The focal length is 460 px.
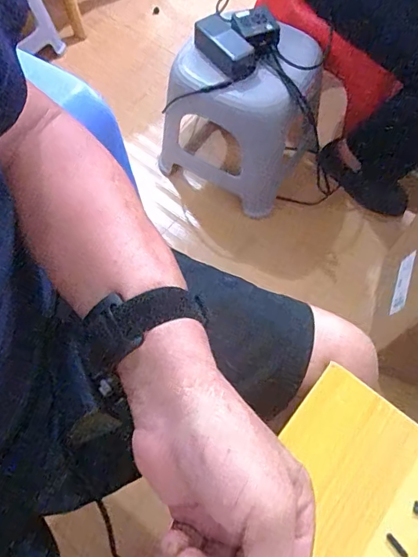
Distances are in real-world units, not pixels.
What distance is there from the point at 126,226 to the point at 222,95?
68.1cm

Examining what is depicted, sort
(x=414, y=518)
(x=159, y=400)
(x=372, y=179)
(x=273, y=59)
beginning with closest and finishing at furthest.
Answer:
(x=159, y=400)
(x=414, y=518)
(x=273, y=59)
(x=372, y=179)

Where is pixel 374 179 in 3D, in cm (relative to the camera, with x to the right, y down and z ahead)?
(38.8, -23.6, 109.0)

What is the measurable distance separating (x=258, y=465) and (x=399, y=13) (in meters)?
0.993

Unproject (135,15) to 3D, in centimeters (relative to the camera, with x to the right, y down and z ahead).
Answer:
(-25.4, -91.2, 151.2)

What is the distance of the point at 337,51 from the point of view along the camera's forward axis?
36.74 inches

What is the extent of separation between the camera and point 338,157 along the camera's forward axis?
112.3cm

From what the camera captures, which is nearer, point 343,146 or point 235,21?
point 235,21

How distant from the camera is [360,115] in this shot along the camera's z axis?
1.035 metres

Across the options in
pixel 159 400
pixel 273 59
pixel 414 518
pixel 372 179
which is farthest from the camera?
pixel 372 179

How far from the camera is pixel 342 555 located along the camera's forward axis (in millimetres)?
366

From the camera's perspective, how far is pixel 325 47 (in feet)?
3.138

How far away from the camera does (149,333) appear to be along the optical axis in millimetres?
257

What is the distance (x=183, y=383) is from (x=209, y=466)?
41mm

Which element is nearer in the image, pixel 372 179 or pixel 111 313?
pixel 111 313

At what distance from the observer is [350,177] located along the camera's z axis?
1120 millimetres

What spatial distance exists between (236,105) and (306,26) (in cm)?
29.6

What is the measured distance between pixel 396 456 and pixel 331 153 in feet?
2.875

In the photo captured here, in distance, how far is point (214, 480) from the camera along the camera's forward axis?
8.86 inches

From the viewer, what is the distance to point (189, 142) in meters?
1.178

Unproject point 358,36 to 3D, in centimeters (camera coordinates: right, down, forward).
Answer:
(33.3, -54.0, 99.9)

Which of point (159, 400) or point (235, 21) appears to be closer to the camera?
point (159, 400)

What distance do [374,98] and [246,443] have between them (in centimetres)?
94.2
